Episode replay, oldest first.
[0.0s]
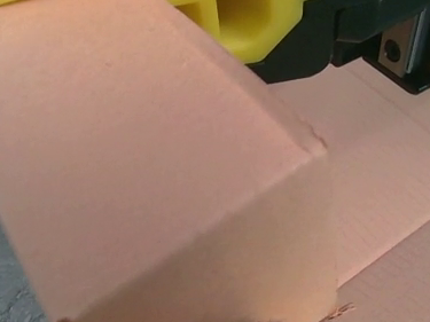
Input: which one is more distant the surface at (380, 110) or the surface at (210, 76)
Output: the surface at (380, 110)
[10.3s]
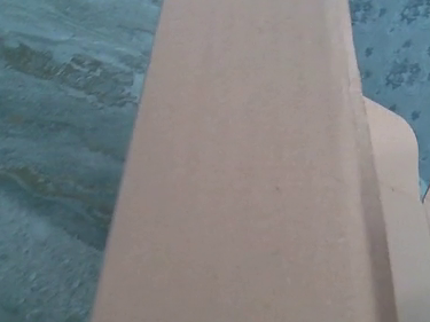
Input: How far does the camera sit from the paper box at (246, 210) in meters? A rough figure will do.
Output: 0.07 m
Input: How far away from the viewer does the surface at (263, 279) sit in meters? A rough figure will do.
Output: 0.07 m
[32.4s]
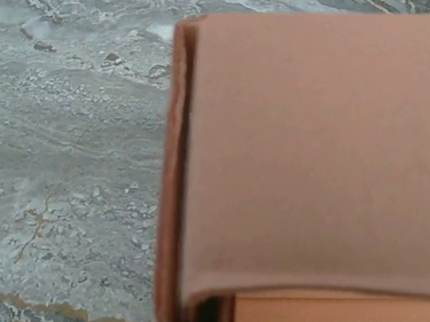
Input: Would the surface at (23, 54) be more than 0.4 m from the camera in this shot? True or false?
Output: false
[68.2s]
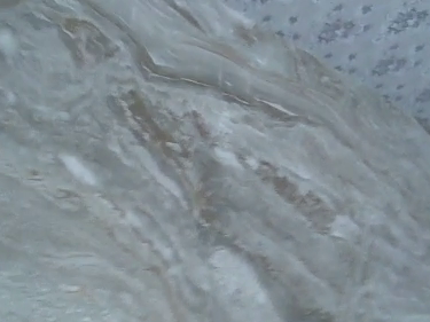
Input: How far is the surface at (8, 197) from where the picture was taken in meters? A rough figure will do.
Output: 0.30 m
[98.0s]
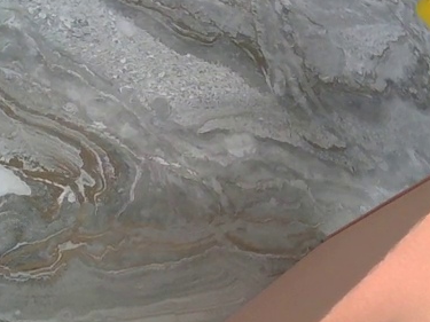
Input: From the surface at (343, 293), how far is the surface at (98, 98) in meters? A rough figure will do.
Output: 0.16 m
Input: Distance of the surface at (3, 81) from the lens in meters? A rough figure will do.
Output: 0.20 m
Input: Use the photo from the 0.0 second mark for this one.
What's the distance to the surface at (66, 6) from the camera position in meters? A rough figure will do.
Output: 0.08 m
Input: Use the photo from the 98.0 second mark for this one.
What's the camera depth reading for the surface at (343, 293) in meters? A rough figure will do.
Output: 0.09 m
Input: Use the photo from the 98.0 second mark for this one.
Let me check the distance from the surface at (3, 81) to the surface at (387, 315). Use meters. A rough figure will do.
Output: 0.18 m
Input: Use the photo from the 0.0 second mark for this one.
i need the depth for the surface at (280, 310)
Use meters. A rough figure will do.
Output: 0.07 m
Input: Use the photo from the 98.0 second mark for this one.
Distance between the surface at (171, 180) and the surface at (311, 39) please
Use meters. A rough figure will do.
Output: 0.21 m
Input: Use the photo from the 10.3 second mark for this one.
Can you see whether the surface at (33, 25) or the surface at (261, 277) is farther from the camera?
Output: the surface at (33, 25)
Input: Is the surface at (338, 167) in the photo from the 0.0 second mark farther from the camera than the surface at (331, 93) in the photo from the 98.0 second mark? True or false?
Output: false
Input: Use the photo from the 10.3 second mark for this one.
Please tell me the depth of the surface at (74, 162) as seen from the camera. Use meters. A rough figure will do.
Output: 0.27 m
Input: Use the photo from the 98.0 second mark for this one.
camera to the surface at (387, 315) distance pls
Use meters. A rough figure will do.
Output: 0.09 m
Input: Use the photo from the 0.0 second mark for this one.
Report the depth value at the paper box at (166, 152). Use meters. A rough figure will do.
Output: 0.06 m
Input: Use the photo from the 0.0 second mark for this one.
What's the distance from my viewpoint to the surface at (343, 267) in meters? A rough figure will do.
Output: 0.16 m
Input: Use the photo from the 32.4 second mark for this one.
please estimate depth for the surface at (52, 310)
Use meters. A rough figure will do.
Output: 0.14 m
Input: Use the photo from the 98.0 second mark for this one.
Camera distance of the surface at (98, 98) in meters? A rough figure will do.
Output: 0.22 m
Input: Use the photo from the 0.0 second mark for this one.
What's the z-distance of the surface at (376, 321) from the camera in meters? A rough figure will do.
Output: 0.15 m
